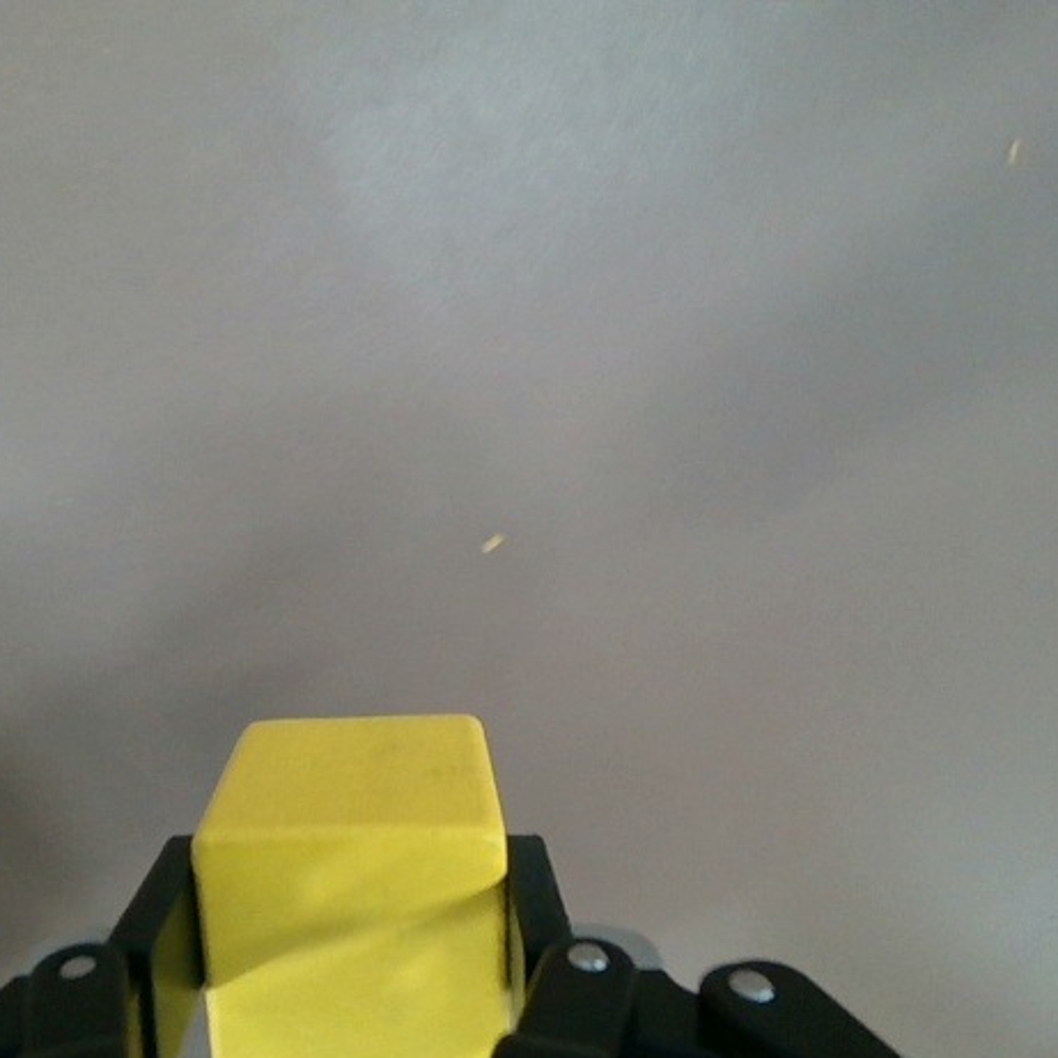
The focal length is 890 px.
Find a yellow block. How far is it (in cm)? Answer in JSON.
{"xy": [356, 907], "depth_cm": 13.7}
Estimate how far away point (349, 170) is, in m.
0.322
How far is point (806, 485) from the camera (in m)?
0.363
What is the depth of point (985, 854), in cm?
41.6
